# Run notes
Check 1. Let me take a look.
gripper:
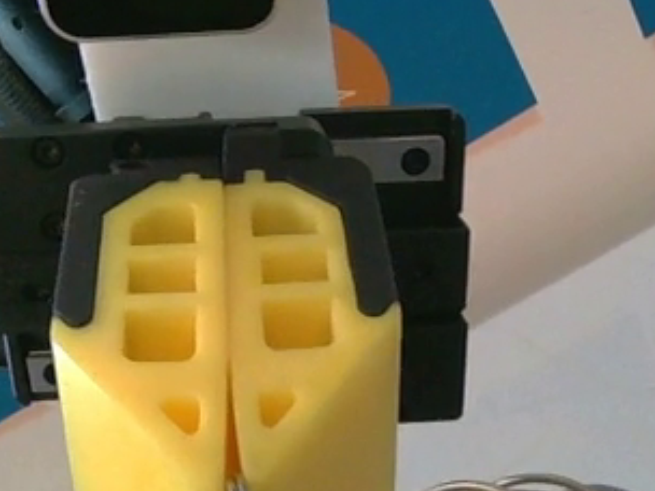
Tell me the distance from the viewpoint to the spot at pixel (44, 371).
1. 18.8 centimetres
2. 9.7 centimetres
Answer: 1
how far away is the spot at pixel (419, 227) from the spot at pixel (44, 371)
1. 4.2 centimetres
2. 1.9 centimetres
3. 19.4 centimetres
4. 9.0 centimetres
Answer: 4
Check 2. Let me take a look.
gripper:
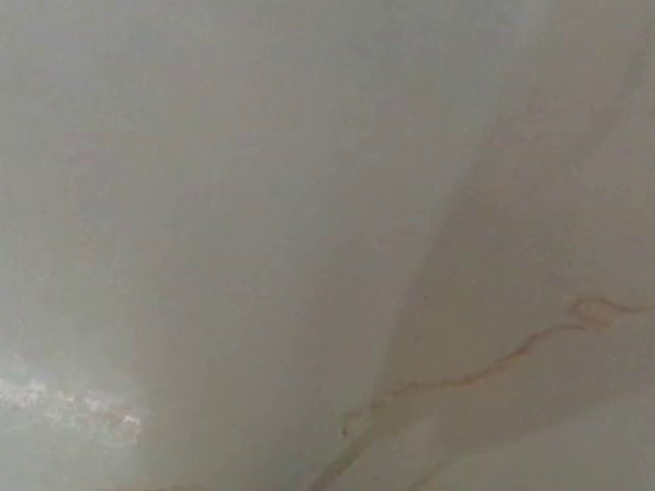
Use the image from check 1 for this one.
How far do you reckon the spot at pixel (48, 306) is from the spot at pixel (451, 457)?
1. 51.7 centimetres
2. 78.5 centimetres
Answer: 1
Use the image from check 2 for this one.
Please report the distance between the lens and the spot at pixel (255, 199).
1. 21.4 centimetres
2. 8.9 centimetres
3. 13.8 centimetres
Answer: 2
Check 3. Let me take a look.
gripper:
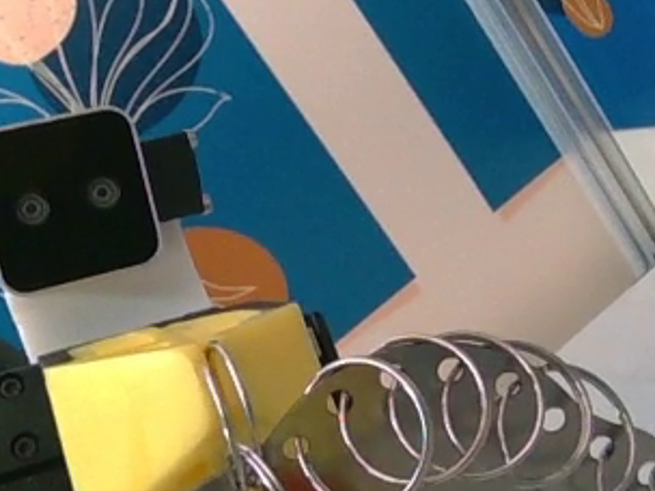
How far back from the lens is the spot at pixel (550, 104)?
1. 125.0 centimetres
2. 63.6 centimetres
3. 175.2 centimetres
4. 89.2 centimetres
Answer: 4
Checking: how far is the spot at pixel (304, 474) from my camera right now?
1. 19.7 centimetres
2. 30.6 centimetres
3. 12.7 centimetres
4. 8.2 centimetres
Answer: 3
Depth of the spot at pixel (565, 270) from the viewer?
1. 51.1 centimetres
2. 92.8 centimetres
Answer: 2
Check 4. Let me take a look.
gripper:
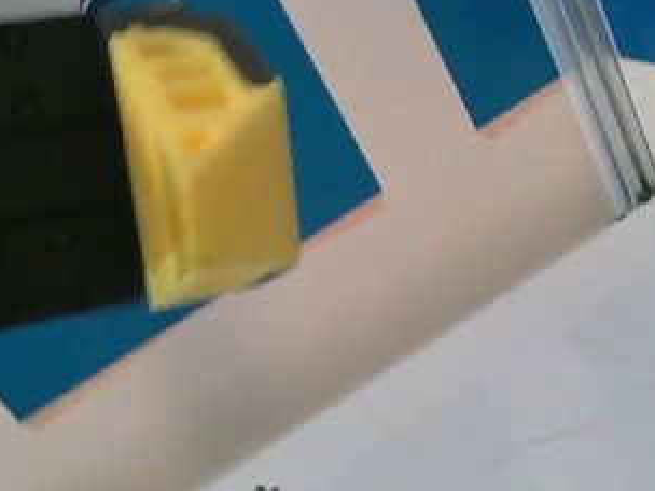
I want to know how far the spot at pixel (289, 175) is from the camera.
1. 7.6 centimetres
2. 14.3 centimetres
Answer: 2
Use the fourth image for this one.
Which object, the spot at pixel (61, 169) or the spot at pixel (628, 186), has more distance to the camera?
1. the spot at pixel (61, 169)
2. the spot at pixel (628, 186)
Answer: 2
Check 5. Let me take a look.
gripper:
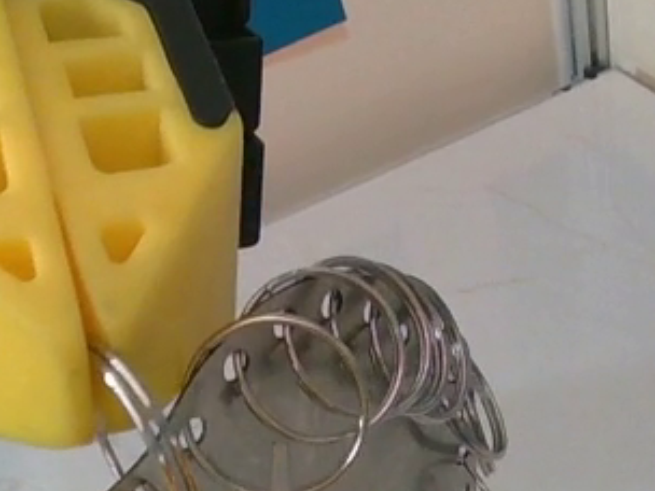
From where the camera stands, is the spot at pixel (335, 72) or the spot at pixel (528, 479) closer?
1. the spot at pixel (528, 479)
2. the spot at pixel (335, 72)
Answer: 1
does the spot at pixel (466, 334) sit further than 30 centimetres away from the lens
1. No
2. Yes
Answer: 2
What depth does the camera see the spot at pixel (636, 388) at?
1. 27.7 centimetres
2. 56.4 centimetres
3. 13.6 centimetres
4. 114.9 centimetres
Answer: 2
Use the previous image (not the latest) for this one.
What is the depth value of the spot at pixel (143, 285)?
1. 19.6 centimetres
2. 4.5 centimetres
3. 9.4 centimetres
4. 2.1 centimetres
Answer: 1
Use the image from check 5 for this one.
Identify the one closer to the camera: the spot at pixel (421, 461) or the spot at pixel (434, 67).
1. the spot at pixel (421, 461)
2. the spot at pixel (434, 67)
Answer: 1
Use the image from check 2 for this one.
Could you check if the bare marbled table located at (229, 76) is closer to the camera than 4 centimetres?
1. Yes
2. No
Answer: 2
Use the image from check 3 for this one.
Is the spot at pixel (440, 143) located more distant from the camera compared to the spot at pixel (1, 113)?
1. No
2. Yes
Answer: 2
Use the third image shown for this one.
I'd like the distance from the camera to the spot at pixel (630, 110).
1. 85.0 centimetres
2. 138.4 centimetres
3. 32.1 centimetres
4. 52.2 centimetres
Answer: 1
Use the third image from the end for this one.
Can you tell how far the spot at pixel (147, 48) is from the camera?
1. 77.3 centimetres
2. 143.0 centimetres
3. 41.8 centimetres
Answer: 1
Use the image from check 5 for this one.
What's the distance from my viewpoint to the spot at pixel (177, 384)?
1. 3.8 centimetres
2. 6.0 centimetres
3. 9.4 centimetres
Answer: 3
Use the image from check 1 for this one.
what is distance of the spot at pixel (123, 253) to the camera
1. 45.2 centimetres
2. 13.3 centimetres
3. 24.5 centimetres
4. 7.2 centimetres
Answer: 2
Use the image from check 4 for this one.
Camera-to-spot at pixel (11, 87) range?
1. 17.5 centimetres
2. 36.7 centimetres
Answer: 1
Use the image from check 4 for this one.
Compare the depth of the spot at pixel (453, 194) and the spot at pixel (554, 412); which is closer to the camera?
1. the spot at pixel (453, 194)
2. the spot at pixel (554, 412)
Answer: 2
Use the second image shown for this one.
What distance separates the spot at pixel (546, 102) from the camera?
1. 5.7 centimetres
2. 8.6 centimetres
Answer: 2
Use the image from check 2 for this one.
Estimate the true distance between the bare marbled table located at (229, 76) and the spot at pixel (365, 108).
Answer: 1.4 centimetres.
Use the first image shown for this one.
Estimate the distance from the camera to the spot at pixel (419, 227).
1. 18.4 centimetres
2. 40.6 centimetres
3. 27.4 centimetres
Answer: 1
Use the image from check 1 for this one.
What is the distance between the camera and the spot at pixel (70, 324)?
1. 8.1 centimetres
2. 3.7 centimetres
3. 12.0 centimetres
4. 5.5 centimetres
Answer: 3
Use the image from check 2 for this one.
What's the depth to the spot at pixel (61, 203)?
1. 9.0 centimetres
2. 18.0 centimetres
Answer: 1
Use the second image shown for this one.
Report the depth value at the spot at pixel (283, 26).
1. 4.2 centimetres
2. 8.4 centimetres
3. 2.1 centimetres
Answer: 2
